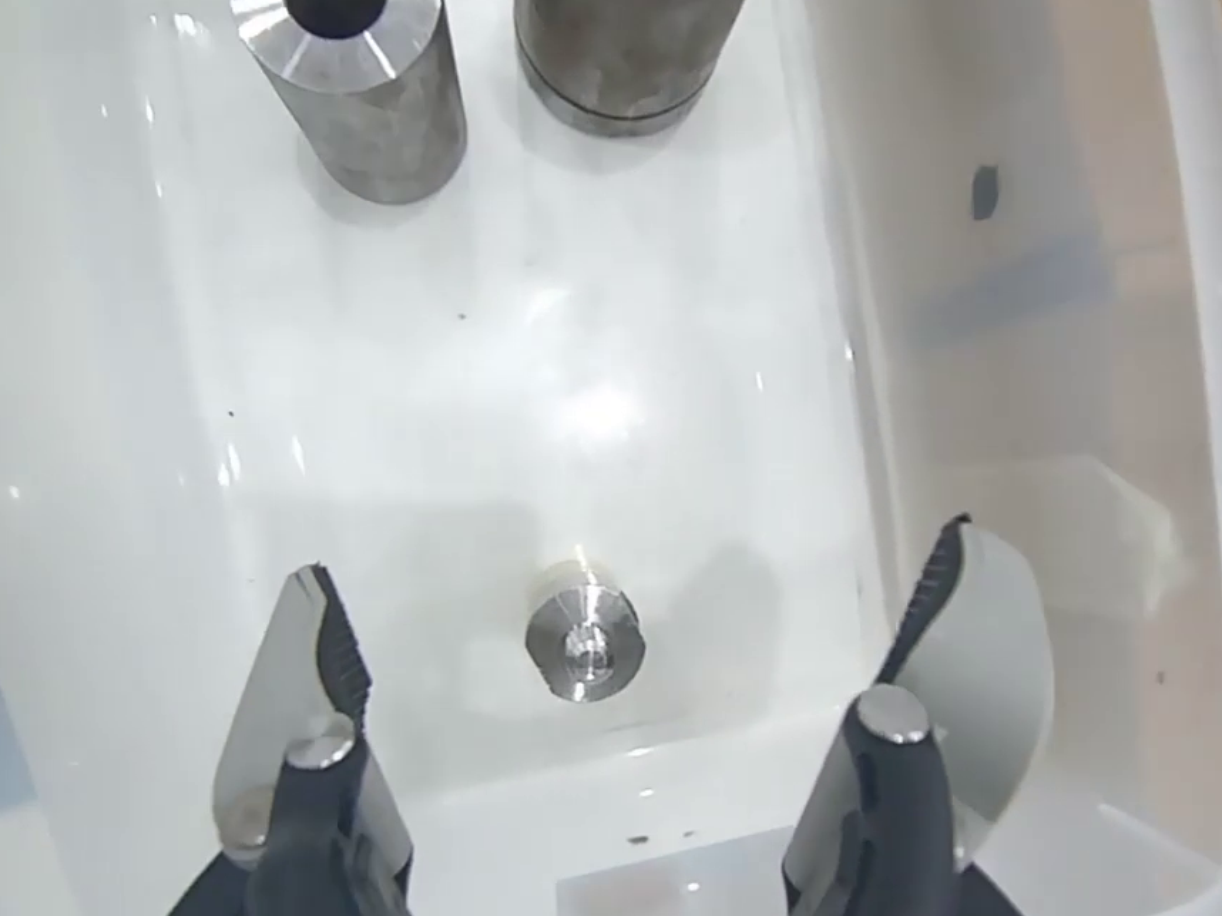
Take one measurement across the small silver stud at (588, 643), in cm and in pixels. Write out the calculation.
Physical size ≈ 3.7 cm
Edge pixels: (545, 571), (617, 691)
Size in pixels = √((617 - 545)² + (691 - 571)²) = 140 px
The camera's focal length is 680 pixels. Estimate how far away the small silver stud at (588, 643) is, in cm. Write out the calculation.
Depth = focal length · physical size / size in pixels = 680 · 3.7 / 140 = 18.0 cm
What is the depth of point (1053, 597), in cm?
13.3
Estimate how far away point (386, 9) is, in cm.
11.8
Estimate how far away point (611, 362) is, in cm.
17.8
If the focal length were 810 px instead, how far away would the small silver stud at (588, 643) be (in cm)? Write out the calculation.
Depth = focal length · physical size / size in pixels = 810 · 3.7 / 140 = 21.4 cm
